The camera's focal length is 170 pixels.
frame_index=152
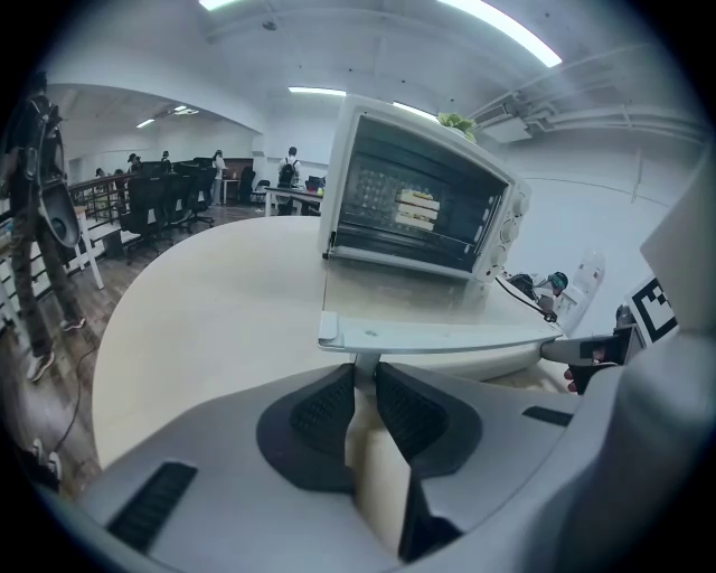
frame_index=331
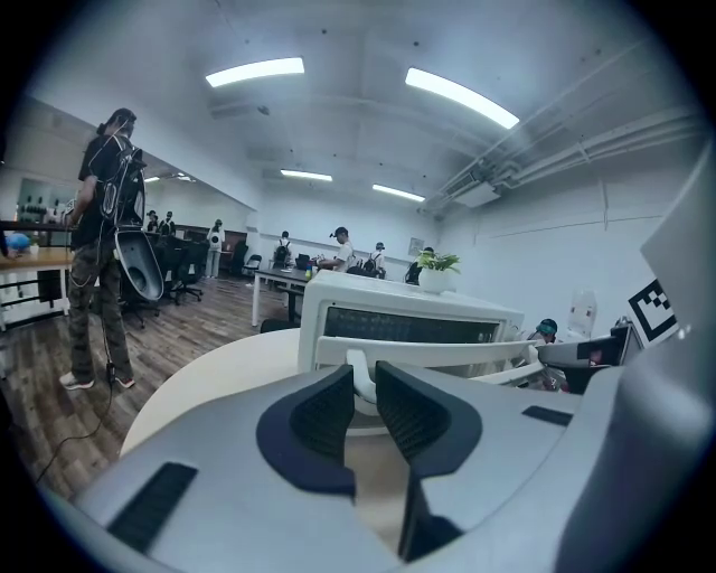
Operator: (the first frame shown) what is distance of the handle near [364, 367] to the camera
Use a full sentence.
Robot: The range from the camera to the handle near [364, 367] is 10.4 centimeters.
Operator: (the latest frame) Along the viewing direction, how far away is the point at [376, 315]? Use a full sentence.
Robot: The camera depth at the point at [376, 315] is 20.6 centimeters.
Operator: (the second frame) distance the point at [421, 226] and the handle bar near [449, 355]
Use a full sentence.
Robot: The distance separating the point at [421, 226] and the handle bar near [449, 355] is roughly 506.0 centimeters.
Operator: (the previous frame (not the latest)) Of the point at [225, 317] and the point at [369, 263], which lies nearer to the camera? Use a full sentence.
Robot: The point at [225, 317] and the point at [369, 263] differ in depth, and the closer of them is the point at [225, 317].
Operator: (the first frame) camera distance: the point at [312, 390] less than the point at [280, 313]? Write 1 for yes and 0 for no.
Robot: 1
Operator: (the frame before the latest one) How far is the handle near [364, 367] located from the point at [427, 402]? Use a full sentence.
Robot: The real-world distance between the handle near [364, 367] and the point at [427, 402] is approximately 4.9 centimeters.
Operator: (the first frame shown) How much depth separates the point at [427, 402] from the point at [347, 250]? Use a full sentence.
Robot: Measured from the camera, the point at [347, 250] sits behind the point at [427, 402] by 22.7 centimeters.
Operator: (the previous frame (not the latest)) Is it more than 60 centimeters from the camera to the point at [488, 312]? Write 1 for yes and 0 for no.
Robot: 0
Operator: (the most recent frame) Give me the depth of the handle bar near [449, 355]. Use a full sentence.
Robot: The handle bar near [449, 355] sits 15.4 centimeters from the camera.
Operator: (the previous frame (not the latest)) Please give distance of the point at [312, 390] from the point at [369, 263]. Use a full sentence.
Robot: The 3D distance between the point at [312, 390] and the point at [369, 263] comes to 29.6 centimeters.
